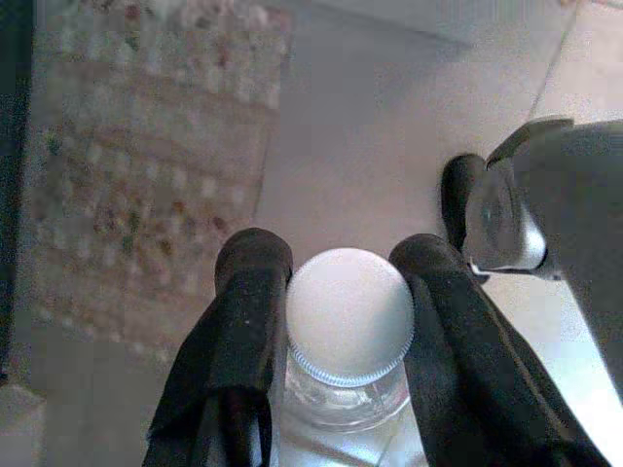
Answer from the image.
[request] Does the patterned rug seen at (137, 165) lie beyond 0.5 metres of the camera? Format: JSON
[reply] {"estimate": true}
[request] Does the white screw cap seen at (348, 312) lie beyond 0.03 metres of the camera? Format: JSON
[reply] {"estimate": true}
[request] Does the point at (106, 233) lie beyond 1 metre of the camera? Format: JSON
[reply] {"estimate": false}
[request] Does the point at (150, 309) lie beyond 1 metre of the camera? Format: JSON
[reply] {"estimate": false}
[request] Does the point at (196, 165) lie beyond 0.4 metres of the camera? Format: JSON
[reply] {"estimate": true}
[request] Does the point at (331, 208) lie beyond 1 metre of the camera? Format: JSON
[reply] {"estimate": false}
